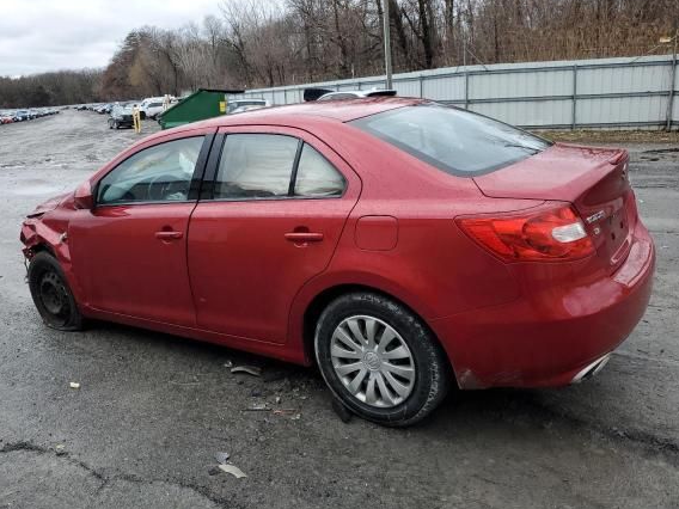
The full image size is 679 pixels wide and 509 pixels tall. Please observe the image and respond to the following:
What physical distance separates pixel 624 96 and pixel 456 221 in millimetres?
17942

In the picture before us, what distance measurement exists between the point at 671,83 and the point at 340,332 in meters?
17.7

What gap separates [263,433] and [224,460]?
0.97 ft

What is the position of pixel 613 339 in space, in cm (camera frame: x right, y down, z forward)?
(122, 38, 290)

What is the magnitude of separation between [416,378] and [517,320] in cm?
59

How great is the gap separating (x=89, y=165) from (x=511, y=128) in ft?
59.7

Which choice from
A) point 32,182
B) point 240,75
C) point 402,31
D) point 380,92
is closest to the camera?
point 380,92

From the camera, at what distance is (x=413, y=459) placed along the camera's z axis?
3030mm

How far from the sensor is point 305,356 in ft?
11.6

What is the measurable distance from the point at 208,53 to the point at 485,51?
56.1 m

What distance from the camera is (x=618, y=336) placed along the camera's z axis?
2.93 meters

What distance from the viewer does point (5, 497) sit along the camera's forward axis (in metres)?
2.93

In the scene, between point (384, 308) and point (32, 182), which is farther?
point (32, 182)

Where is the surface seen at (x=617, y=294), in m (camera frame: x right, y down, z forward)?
(1.23, 0.18, 2.90)

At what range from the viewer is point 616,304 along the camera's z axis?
2864 millimetres

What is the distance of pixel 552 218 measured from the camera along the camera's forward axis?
274 cm

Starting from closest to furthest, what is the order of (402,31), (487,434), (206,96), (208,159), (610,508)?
(610,508), (487,434), (208,159), (206,96), (402,31)

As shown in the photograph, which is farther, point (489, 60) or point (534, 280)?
point (489, 60)

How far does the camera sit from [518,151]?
3.56m

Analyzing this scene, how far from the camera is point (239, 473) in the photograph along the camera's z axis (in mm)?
2997

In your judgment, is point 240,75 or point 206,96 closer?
point 206,96

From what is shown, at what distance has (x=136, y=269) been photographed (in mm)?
4131

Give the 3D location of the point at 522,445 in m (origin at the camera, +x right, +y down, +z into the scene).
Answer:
(0.87, 0.90, 3.09)
